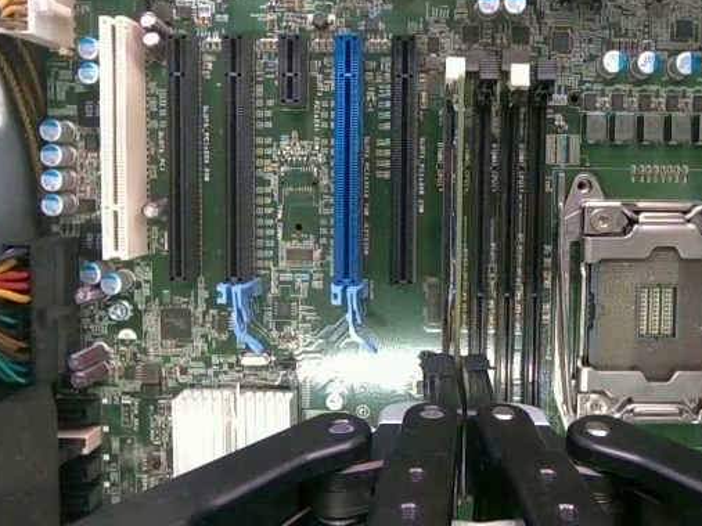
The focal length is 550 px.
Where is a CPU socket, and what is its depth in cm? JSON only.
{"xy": [661, 339], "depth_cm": 20.4}
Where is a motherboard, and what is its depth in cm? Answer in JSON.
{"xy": [399, 148], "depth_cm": 20.2}
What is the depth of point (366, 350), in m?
0.21
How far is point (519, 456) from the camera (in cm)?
9.1
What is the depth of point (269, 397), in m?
0.20
